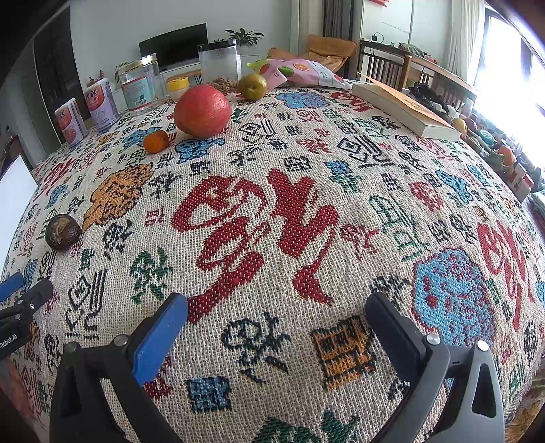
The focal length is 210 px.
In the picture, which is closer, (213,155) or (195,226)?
(195,226)

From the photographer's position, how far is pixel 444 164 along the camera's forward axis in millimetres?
201

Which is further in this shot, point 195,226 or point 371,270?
point 195,226

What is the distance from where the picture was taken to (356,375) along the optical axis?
0.084 m

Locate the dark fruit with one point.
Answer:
(63,232)

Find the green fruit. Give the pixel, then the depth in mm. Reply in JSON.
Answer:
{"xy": [252, 86], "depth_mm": 270}

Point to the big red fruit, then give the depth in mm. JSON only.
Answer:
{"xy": [202, 111], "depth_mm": 180}

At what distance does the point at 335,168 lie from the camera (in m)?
0.182

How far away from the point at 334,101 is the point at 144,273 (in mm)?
367

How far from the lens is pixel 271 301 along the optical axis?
110 mm

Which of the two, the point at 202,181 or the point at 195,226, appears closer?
the point at 195,226

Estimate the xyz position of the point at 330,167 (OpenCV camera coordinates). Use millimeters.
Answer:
(51, -62, 182)

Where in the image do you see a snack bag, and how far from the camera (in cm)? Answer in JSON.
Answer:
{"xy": [300, 72], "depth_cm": 31.5}

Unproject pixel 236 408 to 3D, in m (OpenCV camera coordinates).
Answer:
(-0.019, 0.085, 0.076)

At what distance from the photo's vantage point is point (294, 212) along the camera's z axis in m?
0.148

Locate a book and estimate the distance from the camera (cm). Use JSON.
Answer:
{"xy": [405, 106], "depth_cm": 25.2}

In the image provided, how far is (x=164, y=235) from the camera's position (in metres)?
0.137

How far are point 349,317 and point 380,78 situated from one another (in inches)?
86.16

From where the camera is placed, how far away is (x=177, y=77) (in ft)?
5.573

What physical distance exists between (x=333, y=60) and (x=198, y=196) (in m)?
1.822

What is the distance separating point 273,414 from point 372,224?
13.7 cm

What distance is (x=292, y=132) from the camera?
22.3cm
